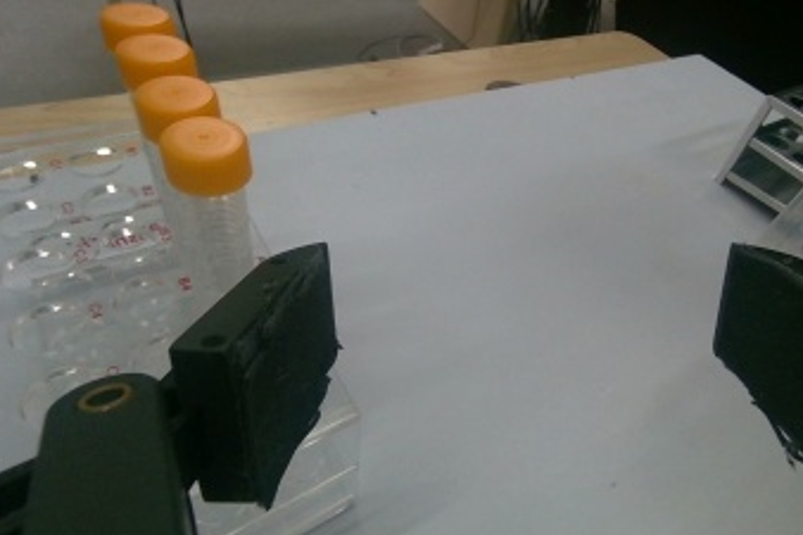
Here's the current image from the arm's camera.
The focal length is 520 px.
Q: depth of the orange-capped tube near (127, 20)
Measure in centimeters.
A: About 16.1 cm from the camera.
Q: Measure the width of the orange cap near (205, 143) from the image. Measure in centimeters.
A: My estimate is 2.0 cm.
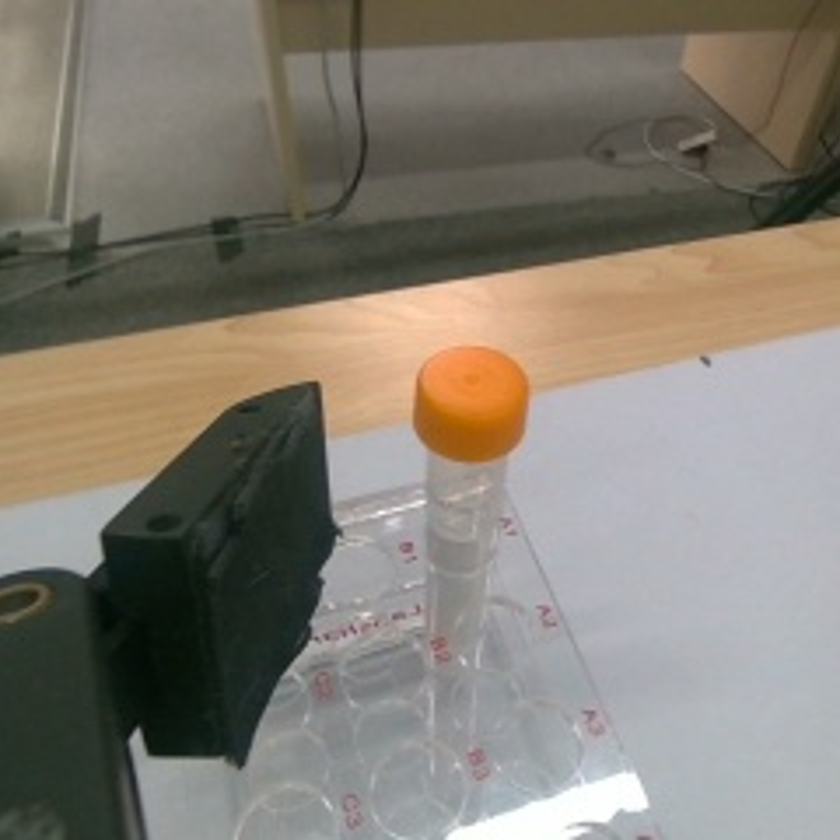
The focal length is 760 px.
Q: depth of the orange cap
Measure in centimeters.
A: About 13.8 cm from the camera.
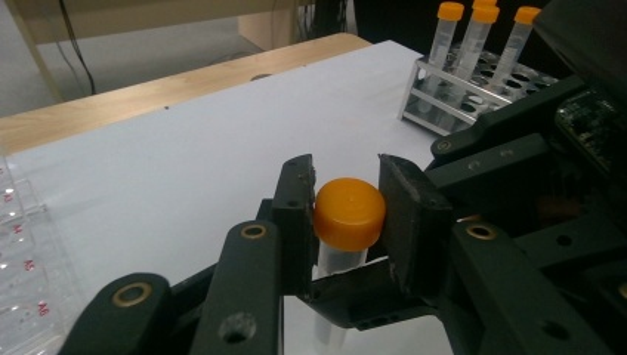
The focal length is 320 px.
Q: depth of the orange cap near (349, 210)
Measure in centimeters.
A: About 8.3 cm from the camera.
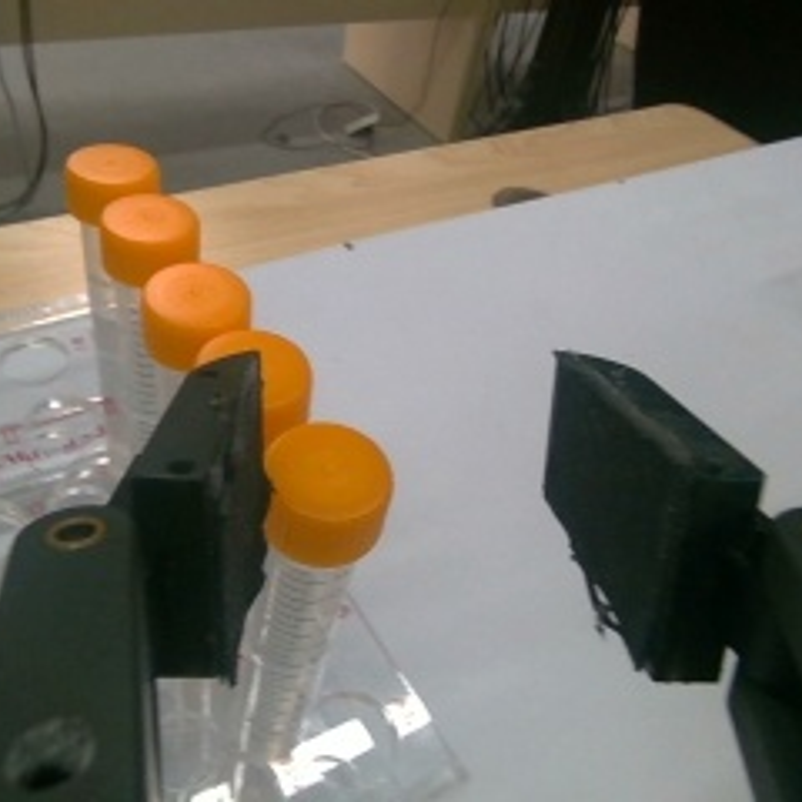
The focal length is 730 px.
Q: depth of the orange-capped tube near (148, 225)
Measure in centimeters.
A: About 14.9 cm from the camera.
